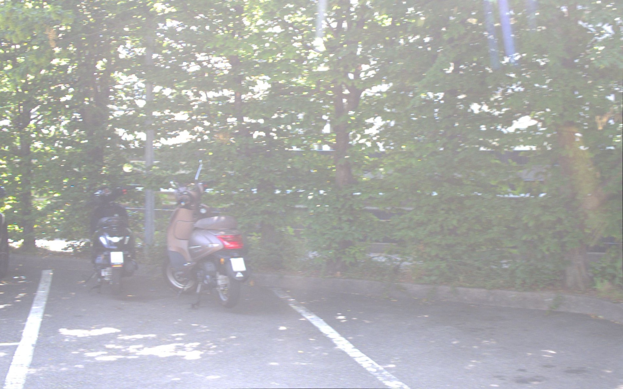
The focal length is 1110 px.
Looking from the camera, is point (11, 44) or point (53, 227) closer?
point (11, 44)

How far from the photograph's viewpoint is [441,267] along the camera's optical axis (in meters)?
10.8

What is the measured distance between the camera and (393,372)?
25.3ft

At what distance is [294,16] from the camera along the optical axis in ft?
36.8

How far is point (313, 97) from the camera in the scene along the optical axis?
1213 centimetres

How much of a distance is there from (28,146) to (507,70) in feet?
22.3

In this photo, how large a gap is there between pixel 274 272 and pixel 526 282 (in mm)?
3010

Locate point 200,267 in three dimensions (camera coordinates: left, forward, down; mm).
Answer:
(1040, 10569, 724)

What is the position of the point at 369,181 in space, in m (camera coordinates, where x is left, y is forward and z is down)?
(-0.67, 12.29, -0.10)

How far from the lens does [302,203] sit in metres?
12.0

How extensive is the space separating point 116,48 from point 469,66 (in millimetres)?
4442

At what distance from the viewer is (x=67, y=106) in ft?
43.3

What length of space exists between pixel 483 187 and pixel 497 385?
4.12m

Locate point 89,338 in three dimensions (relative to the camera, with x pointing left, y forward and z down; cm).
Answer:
(180, 909, 121)

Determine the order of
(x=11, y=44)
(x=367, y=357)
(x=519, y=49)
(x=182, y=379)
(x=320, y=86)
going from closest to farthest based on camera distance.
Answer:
(x=182, y=379) → (x=367, y=357) → (x=519, y=49) → (x=320, y=86) → (x=11, y=44)

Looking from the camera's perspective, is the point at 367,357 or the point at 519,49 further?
the point at 519,49

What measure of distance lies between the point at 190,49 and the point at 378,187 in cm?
317

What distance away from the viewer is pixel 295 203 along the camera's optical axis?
11.9 meters

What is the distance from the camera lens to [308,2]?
12.9 m

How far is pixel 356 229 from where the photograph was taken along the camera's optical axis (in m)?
11.5

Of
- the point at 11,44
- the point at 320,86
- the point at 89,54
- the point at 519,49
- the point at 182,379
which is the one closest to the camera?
the point at 182,379

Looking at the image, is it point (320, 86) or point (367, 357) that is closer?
point (367, 357)

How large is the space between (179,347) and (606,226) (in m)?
3.94
